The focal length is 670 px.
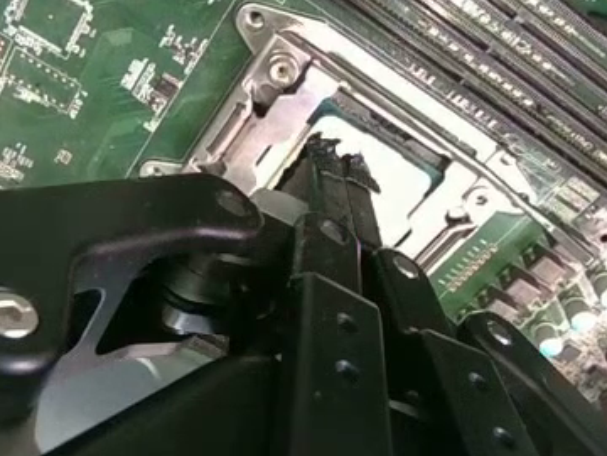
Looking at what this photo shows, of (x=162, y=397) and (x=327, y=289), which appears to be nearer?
(x=162, y=397)

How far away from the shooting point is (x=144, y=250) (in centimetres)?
9.3

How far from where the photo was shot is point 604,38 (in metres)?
0.169

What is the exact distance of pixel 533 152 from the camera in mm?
193

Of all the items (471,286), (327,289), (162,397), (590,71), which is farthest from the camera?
(471,286)

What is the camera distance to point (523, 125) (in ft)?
0.614

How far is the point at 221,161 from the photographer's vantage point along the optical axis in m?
0.189

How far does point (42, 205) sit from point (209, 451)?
0.039 m

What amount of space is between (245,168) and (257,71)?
2.8cm

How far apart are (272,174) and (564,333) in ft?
0.382

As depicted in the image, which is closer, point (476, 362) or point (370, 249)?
point (476, 362)

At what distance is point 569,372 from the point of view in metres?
0.241

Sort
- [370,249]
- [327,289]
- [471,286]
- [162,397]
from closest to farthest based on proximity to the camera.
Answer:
[162,397]
[327,289]
[370,249]
[471,286]

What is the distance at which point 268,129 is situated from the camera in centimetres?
18.3

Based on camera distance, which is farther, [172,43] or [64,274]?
[172,43]

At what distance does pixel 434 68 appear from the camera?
0.585 feet

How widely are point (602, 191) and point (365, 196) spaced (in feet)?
0.275

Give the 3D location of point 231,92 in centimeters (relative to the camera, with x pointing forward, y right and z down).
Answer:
(18.1, -2.0, -3.7)

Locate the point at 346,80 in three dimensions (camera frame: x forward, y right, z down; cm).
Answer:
(17.9, 1.1, -3.9)

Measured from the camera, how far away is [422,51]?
17.6cm

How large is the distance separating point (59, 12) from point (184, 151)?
50 millimetres

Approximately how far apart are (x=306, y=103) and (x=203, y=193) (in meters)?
0.077

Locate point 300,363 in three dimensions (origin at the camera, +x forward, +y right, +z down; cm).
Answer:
(8.1, 0.0, 1.6)
